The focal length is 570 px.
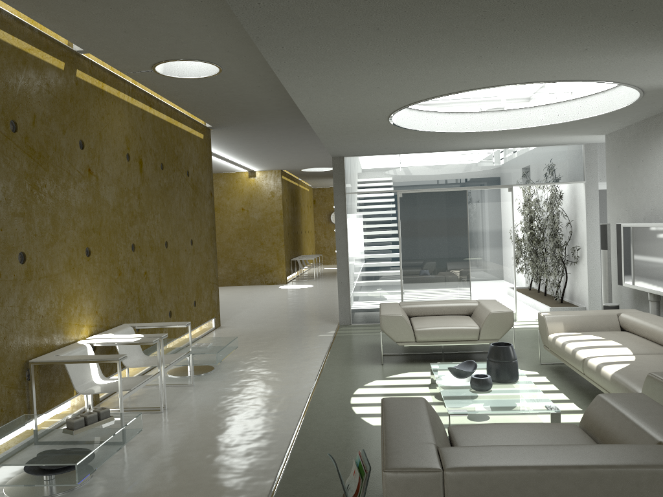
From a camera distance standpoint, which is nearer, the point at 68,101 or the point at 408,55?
the point at 408,55

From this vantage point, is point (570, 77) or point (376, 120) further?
point (376, 120)

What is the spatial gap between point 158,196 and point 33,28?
9.13ft

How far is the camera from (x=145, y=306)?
21.8 feet

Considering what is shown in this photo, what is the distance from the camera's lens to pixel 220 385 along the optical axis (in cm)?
593

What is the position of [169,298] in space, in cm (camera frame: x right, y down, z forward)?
(-209, 65, 741)

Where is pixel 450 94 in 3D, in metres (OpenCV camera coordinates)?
(1.04, -1.35, 5.01)

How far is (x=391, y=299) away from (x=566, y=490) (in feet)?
22.6

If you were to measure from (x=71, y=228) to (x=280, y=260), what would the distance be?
37.7 ft

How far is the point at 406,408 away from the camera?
312cm

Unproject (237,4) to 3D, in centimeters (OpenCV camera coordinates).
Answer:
(-46, -121, 284)

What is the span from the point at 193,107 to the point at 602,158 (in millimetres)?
6173

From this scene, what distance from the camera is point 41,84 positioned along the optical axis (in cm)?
474

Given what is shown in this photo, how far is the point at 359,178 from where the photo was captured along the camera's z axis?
9155mm

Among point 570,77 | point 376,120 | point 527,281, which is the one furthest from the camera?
point 527,281

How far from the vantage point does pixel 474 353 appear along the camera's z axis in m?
6.84

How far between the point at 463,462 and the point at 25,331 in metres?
3.53

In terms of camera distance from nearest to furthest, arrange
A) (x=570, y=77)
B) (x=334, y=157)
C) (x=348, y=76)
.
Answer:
(x=348, y=76), (x=570, y=77), (x=334, y=157)

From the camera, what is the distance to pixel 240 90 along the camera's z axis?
704 centimetres

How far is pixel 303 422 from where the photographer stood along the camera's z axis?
15.4ft

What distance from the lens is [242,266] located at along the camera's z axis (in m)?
16.6

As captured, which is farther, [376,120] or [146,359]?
[376,120]

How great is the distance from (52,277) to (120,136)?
1987 millimetres
